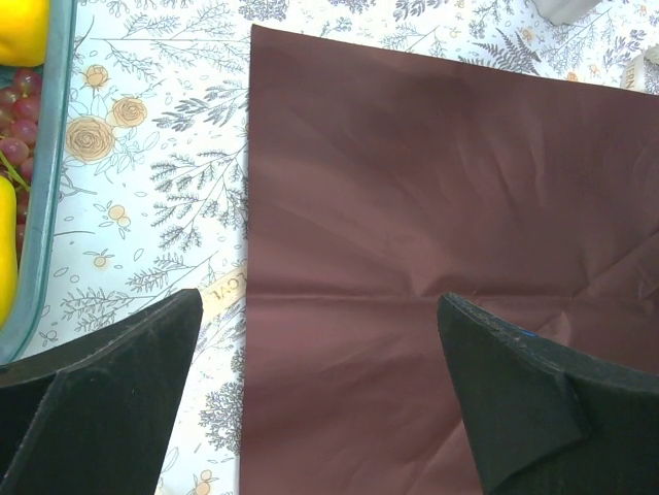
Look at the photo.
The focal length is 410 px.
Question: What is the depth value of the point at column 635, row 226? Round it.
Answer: The camera is 20 inches from the point at column 635, row 226.

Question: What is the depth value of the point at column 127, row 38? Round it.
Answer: The camera is 14 inches from the point at column 127, row 38.

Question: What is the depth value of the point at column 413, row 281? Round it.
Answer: The camera is 16 inches from the point at column 413, row 281.

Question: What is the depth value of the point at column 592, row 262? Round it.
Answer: The camera is 19 inches from the point at column 592, row 262.

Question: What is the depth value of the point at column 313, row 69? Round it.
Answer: The camera is 16 inches from the point at column 313, row 69.

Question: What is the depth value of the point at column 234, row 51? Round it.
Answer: The camera is 15 inches from the point at column 234, row 51.

